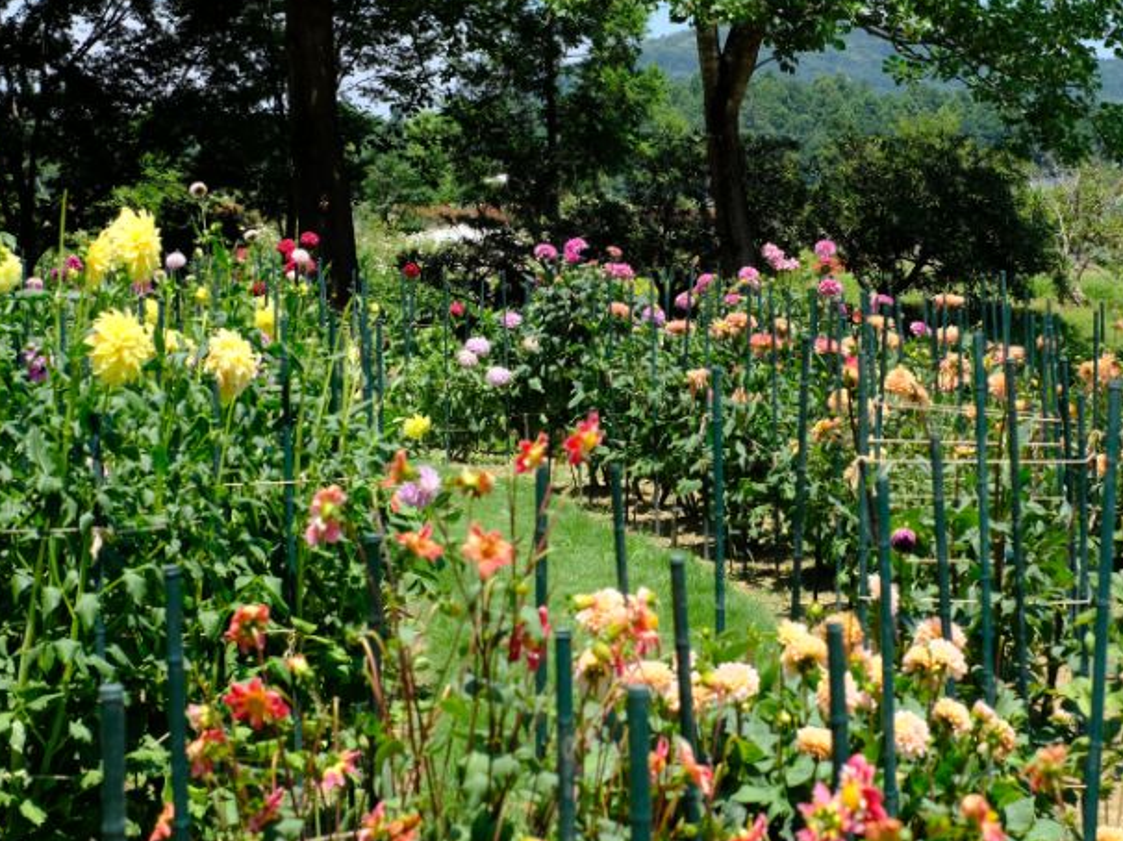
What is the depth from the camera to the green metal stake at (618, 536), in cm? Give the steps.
Edge pixels: (614, 462), (623, 594)
Physical size across the view ≈ 24.0 cm
Size in the image = √((623 − 614)² + (594 − 462)²) = 132 px
Focal length ≈ 1600 px
Depth = focal length × physical size / size in the image = 1600 × 24.0 / 132 = 290.9 cm
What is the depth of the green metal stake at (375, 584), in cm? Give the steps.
Edge pixels: (371, 532), (381, 636)
Physical size across the view ≈ 15.6 cm
Size in the image = √((381 − 371)² + (636 − 532)²) = 104 px
Depth = focal length × physical size / size in the image = 1600 × 15.6 / 104 = 240.0 cm
